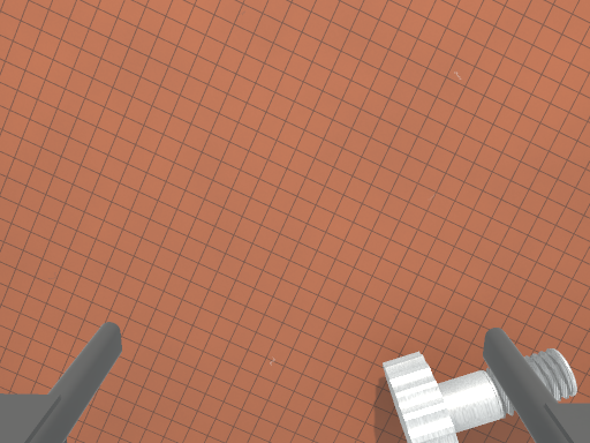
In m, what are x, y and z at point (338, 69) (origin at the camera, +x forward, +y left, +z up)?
(0.214, -0.018, 0.063)

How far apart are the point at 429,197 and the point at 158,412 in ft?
0.507

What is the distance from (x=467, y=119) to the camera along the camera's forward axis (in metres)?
0.217

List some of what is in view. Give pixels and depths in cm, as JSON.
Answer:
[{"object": "bolt", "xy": [462, 396], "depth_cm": 19.9}]

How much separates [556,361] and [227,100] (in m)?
0.169

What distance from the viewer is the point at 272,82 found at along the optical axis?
8.45 inches

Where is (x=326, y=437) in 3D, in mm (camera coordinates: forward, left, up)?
(234, -14, -99)

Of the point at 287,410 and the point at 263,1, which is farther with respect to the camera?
the point at 287,410

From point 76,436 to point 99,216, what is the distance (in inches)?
4.03

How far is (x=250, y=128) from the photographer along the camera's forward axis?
0.217 meters

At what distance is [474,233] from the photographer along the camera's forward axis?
0.223m

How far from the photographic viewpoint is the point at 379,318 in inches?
8.94

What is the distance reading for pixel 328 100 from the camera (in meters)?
0.216

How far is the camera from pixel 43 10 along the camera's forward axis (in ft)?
0.692

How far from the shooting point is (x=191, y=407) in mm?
232

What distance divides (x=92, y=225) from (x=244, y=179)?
6.9cm
